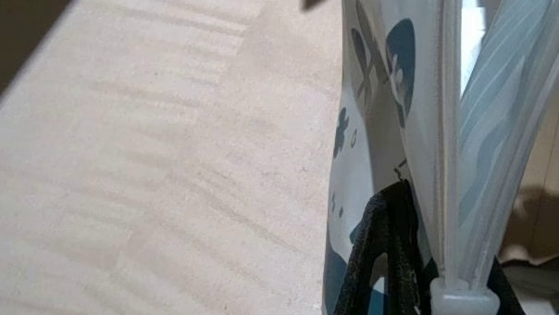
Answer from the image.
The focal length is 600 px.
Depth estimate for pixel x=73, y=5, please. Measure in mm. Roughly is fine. approximately 284 mm
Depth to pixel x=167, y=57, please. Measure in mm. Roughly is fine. approximately 266 mm
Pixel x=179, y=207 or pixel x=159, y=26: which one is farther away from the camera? pixel x=159, y=26
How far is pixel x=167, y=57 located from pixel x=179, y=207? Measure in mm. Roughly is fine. approximately 69 mm
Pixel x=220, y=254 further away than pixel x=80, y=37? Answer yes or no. no
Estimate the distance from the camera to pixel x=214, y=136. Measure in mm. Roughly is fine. approximately 246 mm
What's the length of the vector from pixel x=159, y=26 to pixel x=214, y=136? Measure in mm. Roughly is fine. approximately 61 mm
